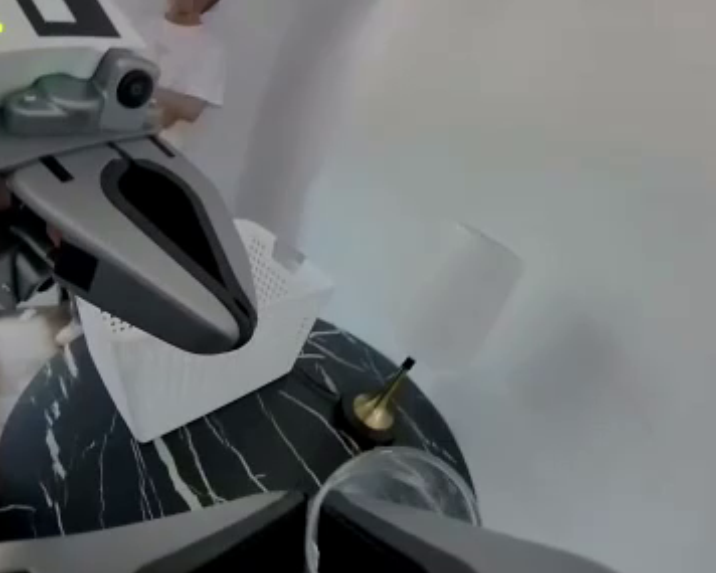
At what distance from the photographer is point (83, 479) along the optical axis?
237 millimetres

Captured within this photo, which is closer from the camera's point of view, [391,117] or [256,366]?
[256,366]

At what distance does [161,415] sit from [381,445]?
36.6 cm

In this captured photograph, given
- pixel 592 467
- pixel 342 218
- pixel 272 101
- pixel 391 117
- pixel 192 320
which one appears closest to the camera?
pixel 192 320

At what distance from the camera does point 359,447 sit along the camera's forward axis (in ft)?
1.579

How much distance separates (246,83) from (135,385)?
1577 mm

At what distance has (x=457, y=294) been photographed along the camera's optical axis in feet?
1.274

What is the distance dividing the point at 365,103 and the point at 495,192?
20.34 inches

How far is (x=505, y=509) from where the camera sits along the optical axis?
1.622 ft

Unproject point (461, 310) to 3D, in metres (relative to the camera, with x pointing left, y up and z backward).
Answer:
(-0.132, -0.028, -0.383)

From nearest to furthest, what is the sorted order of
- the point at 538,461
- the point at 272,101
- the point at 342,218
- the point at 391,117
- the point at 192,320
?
the point at 192,320 → the point at 538,461 → the point at 391,117 → the point at 342,218 → the point at 272,101

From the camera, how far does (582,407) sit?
444 mm

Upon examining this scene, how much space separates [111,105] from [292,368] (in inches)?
21.41

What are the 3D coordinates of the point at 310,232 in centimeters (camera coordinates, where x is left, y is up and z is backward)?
(16.2, 19.3, -106.7)

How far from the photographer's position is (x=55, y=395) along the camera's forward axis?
305 mm

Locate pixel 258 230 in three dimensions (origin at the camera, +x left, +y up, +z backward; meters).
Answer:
(0.192, 0.114, -0.581)

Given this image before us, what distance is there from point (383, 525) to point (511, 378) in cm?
57.6

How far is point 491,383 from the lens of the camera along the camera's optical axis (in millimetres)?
579

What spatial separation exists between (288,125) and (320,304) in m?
1.035

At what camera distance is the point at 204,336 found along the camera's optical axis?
0.340ft

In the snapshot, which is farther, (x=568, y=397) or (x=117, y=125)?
(x=568, y=397)

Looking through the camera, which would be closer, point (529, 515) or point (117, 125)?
point (117, 125)

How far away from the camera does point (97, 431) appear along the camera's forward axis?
299mm
